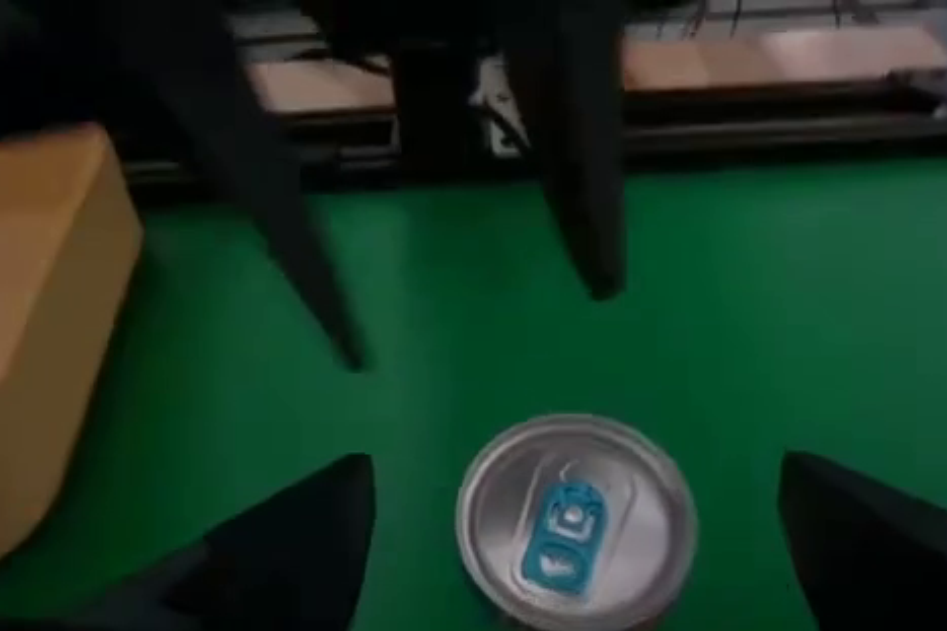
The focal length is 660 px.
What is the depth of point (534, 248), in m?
0.396
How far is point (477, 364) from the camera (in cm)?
34.3
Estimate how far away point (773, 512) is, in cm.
28.5
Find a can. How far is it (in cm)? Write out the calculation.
Location: (572, 514)
Edges: (467, 571), (688, 571)
Size in the image = 688 - 467 = 221 px
Actual size ≈ 4.6 cm
Depth = focal length × actual size / size in the image = 660 × 4.6 / 221 = 13.7 cm
